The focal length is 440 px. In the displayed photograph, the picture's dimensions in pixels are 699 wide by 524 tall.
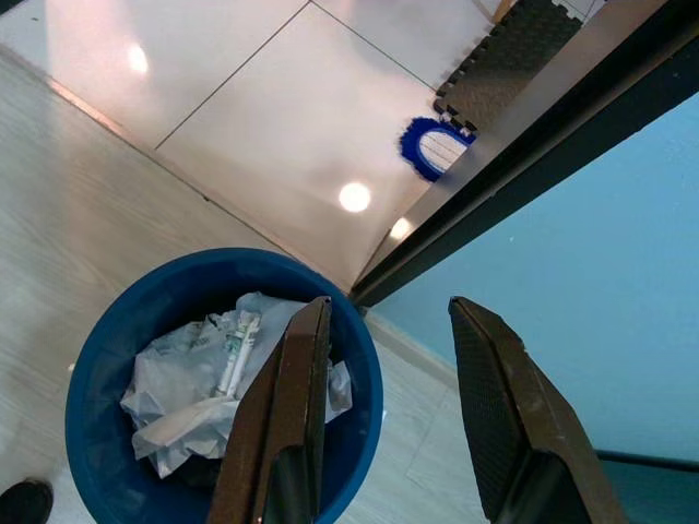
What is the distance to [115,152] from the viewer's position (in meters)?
0.765

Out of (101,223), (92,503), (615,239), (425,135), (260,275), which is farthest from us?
(425,135)

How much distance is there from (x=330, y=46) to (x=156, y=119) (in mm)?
399

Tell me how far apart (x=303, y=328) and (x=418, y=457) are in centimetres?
72.1

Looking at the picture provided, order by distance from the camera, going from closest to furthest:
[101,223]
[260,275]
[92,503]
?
[92,503], [260,275], [101,223]

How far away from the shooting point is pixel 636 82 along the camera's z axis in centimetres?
22.7

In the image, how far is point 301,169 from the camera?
848mm

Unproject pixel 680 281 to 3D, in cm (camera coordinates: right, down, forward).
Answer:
(21.6, 1.4, 29.2)

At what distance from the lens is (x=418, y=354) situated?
0.734m

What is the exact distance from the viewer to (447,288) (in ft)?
1.667

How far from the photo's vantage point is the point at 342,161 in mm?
876

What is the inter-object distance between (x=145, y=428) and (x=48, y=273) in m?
0.341

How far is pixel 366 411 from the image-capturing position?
1.548 feet

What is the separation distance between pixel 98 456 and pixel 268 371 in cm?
42.0

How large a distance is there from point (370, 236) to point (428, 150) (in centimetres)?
23.5

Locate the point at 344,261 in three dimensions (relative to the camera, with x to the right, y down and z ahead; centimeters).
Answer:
(-0.8, 0.4, 81.0)

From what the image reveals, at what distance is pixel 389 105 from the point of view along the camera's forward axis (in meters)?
0.949

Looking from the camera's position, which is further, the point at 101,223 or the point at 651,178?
the point at 101,223

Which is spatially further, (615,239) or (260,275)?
(260,275)

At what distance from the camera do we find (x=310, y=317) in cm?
9.9

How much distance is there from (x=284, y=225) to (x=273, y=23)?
0.459m

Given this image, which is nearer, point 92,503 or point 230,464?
point 230,464

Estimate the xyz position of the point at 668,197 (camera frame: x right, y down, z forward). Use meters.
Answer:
(0.177, -0.034, 0.248)
